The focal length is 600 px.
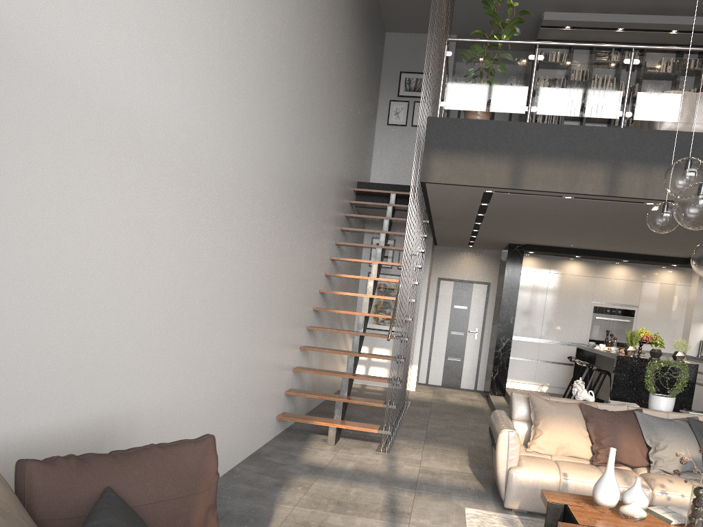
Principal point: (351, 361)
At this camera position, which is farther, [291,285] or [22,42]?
[291,285]

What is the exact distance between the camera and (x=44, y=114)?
7.48 ft

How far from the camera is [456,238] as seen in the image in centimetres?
991

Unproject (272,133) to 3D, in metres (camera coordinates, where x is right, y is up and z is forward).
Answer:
(-0.65, 1.87, 4.94)

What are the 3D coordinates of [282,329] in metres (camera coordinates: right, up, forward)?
(-0.68, 0.32, 5.94)

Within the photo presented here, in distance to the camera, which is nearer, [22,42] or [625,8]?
[22,42]

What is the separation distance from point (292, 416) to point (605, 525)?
344 cm

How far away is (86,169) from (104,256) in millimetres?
394

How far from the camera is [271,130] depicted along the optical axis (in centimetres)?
489

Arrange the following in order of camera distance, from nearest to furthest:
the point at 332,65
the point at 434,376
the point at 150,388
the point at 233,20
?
the point at 150,388
the point at 233,20
the point at 332,65
the point at 434,376

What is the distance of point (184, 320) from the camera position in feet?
12.2

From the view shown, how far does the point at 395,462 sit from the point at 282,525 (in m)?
2.01

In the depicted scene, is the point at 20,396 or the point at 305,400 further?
the point at 305,400

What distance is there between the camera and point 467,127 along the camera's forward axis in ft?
18.3

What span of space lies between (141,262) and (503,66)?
13.6 feet

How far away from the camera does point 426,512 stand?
437cm

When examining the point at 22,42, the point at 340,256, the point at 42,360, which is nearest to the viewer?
the point at 22,42

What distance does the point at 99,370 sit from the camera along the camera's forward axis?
286 cm

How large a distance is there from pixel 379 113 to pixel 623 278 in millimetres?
4910

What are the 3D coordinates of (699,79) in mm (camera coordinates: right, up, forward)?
(3069, 2485, 5304)

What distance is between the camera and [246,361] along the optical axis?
16.4ft

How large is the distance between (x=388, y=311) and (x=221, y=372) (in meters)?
6.28

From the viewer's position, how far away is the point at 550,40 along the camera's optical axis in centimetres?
924
